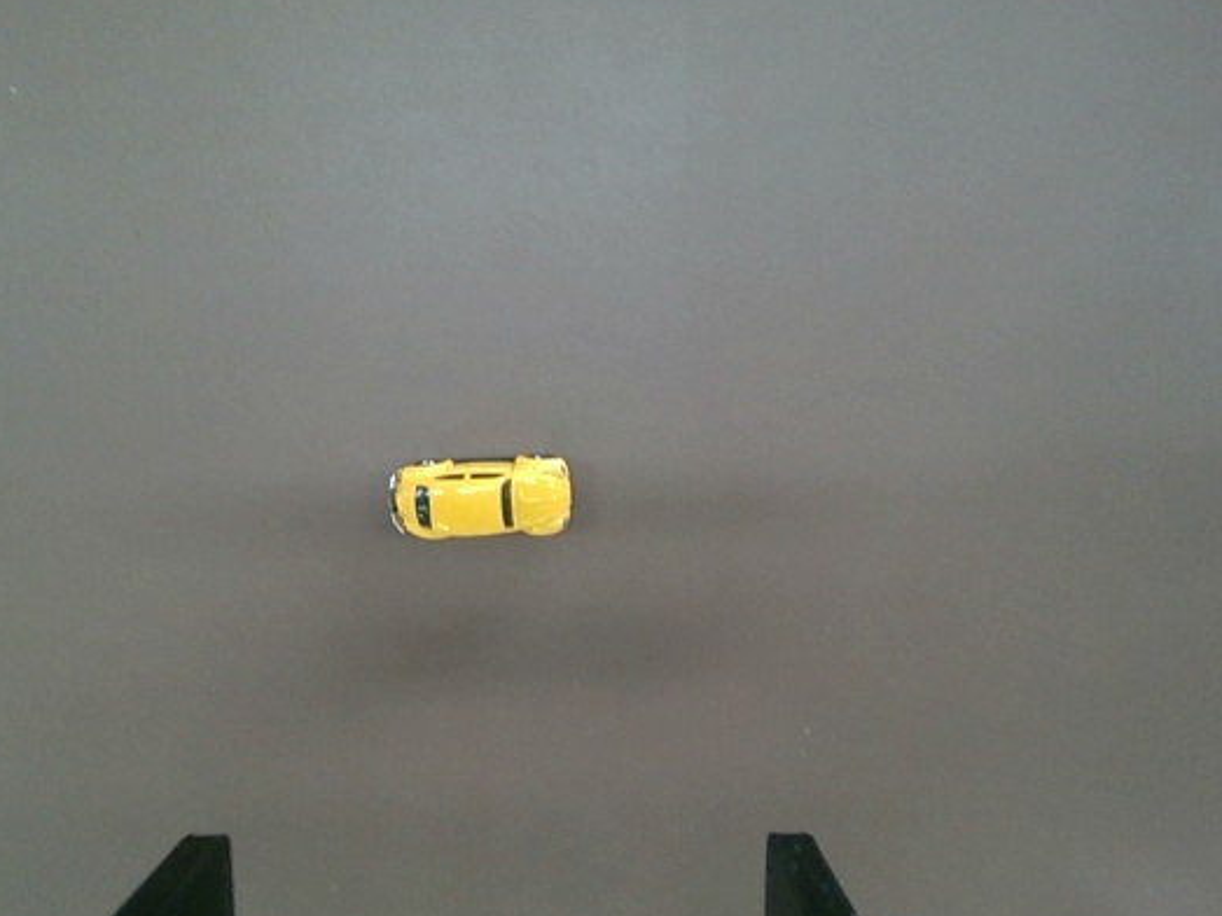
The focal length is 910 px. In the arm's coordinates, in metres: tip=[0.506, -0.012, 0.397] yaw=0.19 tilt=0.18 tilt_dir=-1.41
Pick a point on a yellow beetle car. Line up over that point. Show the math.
Yellow beetle car: pixel (475, 496)
Where the gripper would land: (544, 430)
Gap right in the picture ≈ -0.040 m
Gap up in the picture ≈ -0.033 m
Picture right, in the arm's axes = (cos(yaw), sin(yaw)) = (cos(0.19), sin(0.19)) = (0.982, 0.189)
Picture up, in the arm's axes = (-sin(yaw), cos(yaw)) = (-0.189, 0.982)
Move = gap right × picture right + gap up × picture up = -0.040 × (0.982, 0.189) + (-0.033) × (-0.189, 0.982) = (-0.033, -0.040) m
New position = tip + move = (0.506, -0.012) + (-0.033, -0.040) = (0.473, -0.052) m
Distance to move = √((-0.033)² + (-0.040)²) = 0.052 m
Lined up already (within 0.02 m)? 0.052 ≥ 0.02, so no
